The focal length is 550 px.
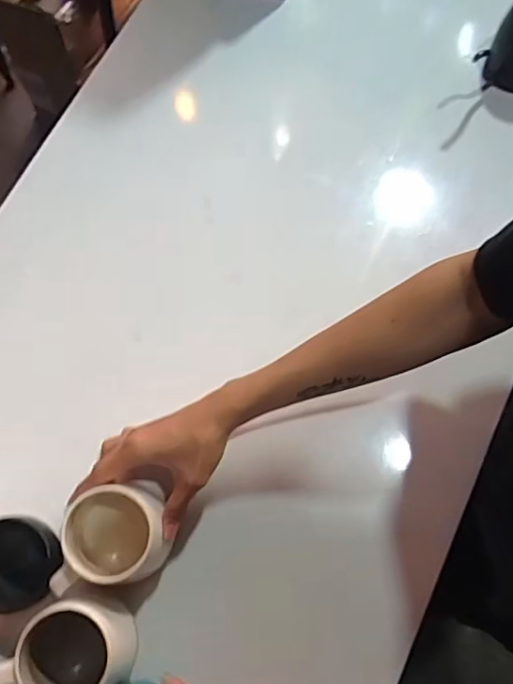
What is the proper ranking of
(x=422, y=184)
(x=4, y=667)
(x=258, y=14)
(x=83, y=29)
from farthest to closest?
(x=83, y=29) > (x=258, y=14) > (x=422, y=184) > (x=4, y=667)

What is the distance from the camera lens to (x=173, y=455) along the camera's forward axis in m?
0.472

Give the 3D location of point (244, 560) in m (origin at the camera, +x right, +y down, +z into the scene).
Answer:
(-0.011, 0.203, 0.499)

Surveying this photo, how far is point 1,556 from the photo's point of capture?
518 mm

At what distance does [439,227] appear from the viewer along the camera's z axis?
0.616 metres

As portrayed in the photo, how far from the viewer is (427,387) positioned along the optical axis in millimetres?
537

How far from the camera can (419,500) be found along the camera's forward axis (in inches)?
20.17

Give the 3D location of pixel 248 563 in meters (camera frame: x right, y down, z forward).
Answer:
(-0.007, 0.205, 0.498)

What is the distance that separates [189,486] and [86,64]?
52.13 inches

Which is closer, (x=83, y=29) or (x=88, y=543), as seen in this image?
(x=88, y=543)

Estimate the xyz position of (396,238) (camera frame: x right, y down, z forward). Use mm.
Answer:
(156, -113, 619)

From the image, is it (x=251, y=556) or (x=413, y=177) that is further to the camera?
(x=413, y=177)

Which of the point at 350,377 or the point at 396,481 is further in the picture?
the point at 396,481

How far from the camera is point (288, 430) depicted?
54.3 centimetres

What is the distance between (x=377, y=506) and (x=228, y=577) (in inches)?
6.03

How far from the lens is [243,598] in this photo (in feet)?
1.591

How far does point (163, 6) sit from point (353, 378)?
516 mm

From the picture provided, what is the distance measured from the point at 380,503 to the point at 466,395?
0.133m

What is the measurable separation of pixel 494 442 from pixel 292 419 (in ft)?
0.630

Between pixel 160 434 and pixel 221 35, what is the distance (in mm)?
522

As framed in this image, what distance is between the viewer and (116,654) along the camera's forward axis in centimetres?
43.1

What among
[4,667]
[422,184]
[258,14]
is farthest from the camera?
[258,14]

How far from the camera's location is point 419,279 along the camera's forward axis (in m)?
0.444
